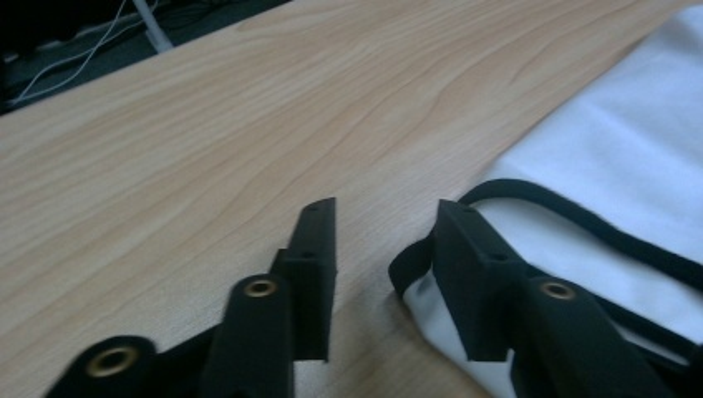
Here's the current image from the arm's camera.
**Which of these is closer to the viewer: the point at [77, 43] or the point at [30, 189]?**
The point at [30, 189]

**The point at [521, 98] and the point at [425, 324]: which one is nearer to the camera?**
The point at [425, 324]

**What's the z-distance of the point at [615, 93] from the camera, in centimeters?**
~15.2 cm

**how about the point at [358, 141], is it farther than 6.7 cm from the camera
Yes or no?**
Yes

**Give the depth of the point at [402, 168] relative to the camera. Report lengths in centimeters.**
~15.0 cm

